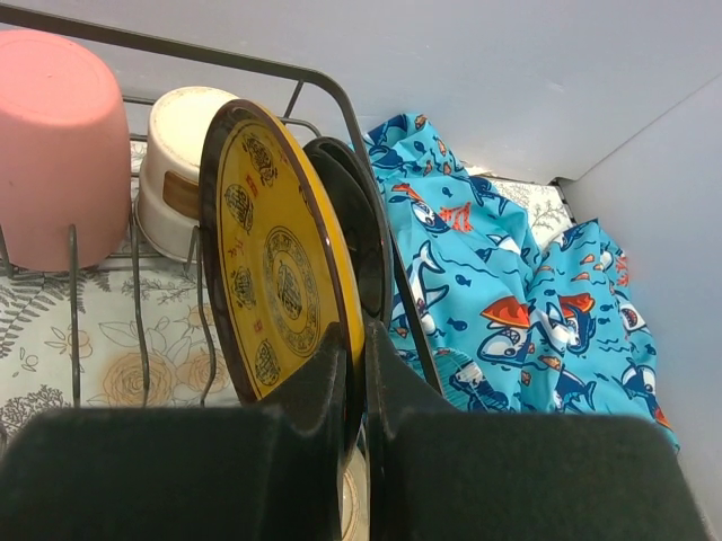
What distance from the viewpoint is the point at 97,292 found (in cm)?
27.6

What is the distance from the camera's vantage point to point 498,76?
41.5 centimetres

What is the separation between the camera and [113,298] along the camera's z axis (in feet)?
0.91

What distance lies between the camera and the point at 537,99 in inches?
18.05

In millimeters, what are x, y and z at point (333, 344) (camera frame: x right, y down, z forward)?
(-7, 18, 119)

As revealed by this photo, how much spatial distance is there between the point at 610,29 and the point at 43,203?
453 mm

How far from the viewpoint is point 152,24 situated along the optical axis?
11.17 inches

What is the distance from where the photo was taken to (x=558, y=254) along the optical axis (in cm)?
49.8

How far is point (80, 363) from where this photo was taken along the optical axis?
0.26 meters

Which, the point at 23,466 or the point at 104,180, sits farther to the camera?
the point at 104,180

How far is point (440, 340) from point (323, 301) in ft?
0.68

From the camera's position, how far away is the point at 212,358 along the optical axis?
29.0 centimetres

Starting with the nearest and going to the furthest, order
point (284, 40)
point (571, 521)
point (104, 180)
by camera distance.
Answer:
1. point (571, 521)
2. point (104, 180)
3. point (284, 40)

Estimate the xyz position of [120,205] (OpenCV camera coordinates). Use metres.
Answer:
(-0.132, -0.038, 0.242)

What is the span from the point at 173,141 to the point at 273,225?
0.09 metres

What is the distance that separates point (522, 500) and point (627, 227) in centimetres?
62.6

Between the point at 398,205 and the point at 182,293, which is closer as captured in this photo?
the point at 182,293
